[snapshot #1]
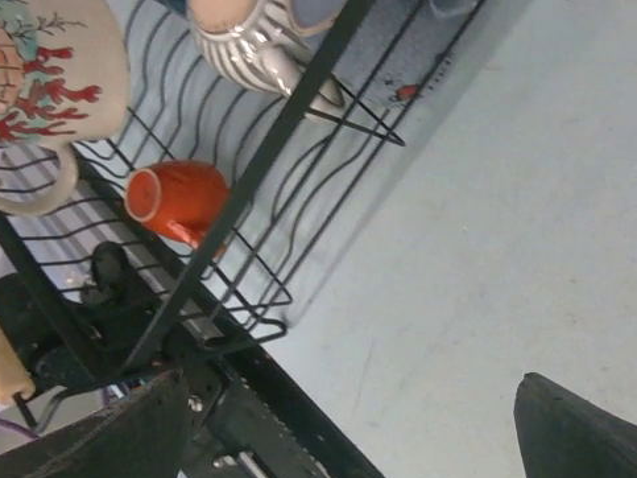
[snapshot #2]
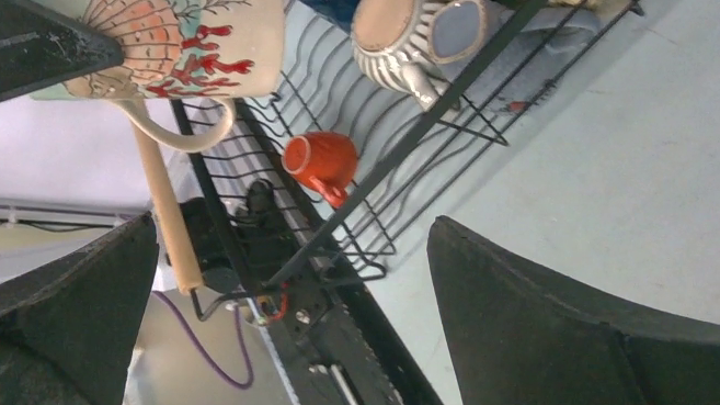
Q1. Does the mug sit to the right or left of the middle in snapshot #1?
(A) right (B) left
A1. B

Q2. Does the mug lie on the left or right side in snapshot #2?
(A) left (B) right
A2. A

